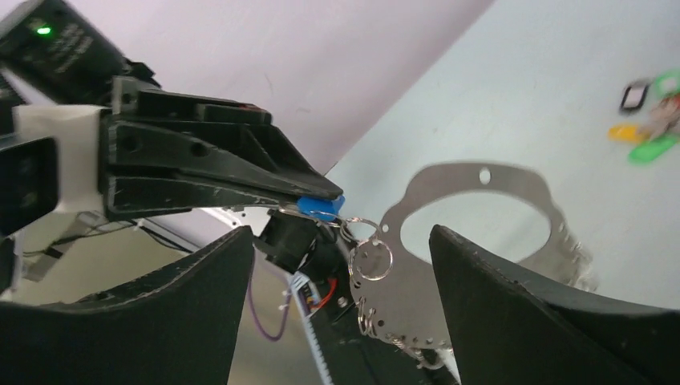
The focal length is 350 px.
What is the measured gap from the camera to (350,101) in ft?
2.64

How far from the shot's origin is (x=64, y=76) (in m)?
0.21

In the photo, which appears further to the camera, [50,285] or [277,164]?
[50,285]

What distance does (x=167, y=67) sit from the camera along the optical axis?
0.65m

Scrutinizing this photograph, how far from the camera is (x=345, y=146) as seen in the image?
85.2 centimetres

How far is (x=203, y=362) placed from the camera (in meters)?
0.10

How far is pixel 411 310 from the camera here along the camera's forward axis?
19.8 centimetres

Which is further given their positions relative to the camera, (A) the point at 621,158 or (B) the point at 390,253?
(A) the point at 621,158

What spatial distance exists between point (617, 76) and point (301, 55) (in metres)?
0.54

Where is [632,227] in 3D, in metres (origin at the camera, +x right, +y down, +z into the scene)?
(0.295, 0.034, 0.348)

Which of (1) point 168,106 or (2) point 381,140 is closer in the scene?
(1) point 168,106

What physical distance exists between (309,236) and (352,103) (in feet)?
1.36

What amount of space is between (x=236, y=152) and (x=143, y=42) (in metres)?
0.55

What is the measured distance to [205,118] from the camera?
0.21m

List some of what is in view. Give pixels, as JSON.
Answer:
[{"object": "keyring", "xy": [352, 258]}]

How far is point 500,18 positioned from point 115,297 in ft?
2.70

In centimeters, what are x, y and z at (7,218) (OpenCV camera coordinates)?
(-15.0, 1.1, 15.3)

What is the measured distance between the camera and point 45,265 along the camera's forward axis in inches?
27.29
